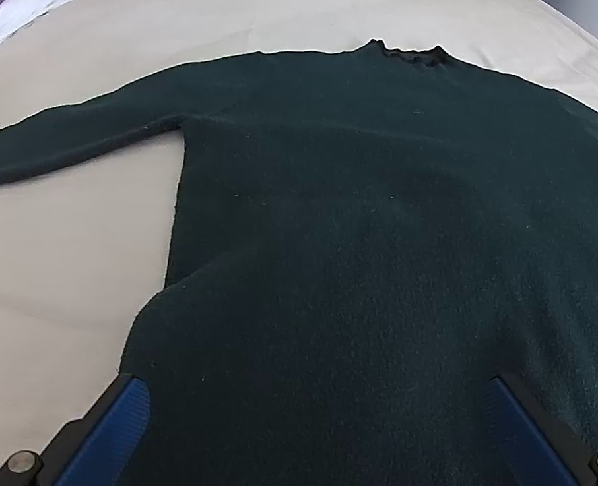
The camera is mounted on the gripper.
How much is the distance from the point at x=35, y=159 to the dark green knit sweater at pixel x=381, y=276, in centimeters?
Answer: 31.8 centimeters.
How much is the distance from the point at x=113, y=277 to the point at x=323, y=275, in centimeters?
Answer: 13.2 centimeters.
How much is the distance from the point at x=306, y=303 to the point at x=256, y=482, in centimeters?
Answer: 9.7 centimeters.
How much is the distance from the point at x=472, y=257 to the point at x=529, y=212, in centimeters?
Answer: 8.0 centimeters.
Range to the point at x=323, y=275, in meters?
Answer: 0.229 meters.
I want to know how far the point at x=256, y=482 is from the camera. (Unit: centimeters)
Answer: 15.1 centimeters.
